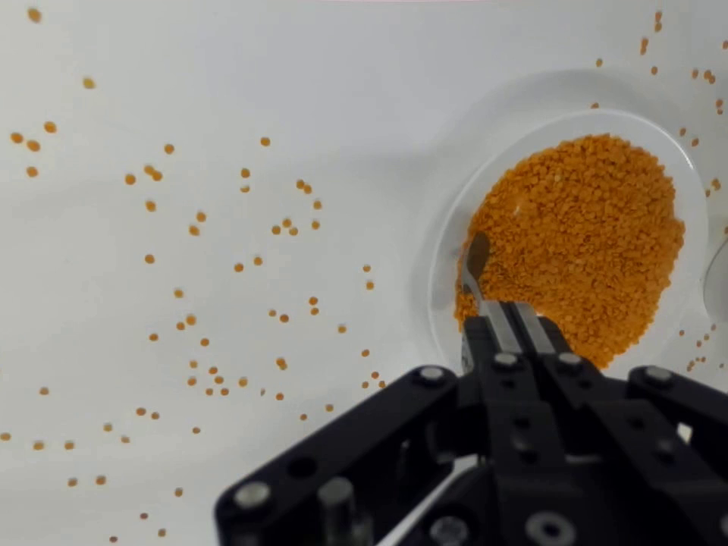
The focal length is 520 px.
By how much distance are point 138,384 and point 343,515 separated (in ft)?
0.737

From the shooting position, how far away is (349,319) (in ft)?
0.963

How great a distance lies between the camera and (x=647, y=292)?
31.2cm

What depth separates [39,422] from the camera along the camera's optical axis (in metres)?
0.275

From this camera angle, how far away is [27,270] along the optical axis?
24.9 cm

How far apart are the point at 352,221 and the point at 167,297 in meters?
0.100

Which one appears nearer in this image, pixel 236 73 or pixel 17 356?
pixel 236 73

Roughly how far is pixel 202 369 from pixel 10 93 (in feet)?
0.494

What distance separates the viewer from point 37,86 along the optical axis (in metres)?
0.226

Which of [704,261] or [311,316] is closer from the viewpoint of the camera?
[311,316]

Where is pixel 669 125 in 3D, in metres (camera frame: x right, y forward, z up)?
(0.183, 0.297, 0.088)

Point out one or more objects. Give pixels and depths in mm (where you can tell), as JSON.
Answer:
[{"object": "orange lentils", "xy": [579, 235], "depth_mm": 294}, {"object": "plate", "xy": [693, 192], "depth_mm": 296}, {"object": "spoon", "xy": [477, 256]}]

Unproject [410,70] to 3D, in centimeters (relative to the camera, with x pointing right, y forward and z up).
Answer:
(2.3, 25.5, 10.0)

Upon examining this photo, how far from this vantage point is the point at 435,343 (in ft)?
1.024

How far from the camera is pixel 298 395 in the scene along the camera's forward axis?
30.3 centimetres

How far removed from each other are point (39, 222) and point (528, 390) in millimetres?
229

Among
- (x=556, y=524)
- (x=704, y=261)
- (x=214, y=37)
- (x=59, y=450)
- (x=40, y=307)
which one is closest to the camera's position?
(x=556, y=524)

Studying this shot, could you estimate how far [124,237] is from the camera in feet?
0.831
